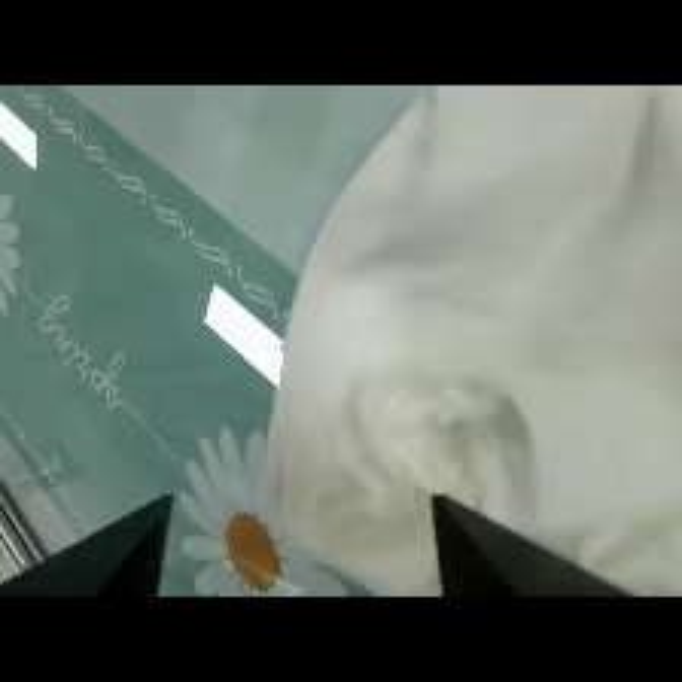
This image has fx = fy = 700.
The point at column 101, row 144 sits 39cm from the camera.
The estimated distance from the point at column 117, row 467 to the point at column 235, row 217 is 19cm.
The point at column 41, row 156 is more remote from the camera than the point at column 235, row 217 by 10cm.
The range from the camera to the point at column 251, row 202 is 32cm.
